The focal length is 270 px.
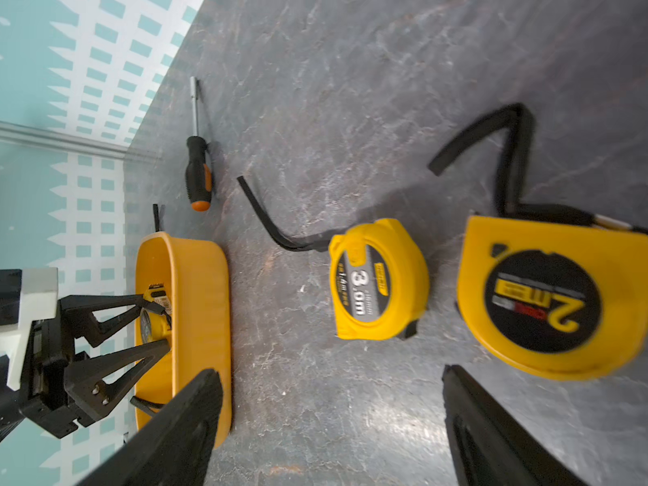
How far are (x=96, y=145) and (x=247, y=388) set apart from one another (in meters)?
0.820

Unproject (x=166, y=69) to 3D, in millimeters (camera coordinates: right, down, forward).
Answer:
(-322, -332, 553)

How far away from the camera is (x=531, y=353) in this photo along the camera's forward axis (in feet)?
0.335

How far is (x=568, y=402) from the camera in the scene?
0.116m

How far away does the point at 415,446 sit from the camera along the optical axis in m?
0.164

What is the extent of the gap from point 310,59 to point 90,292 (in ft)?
2.715

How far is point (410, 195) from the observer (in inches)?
6.52

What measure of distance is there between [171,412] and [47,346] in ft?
0.914

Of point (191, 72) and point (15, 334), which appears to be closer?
point (15, 334)

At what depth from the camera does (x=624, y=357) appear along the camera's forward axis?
86mm

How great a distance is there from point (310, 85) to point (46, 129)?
83.8 centimetres

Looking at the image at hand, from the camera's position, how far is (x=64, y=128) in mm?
694

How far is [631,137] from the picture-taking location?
3.98 inches

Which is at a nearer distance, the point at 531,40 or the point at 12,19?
the point at 531,40

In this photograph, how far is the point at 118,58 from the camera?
51.5 centimetres

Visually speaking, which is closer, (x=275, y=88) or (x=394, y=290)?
(x=394, y=290)

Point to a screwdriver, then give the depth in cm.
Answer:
(197,176), 34.4 cm

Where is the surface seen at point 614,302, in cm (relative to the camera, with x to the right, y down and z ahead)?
(9.5, 1.8, 8.7)
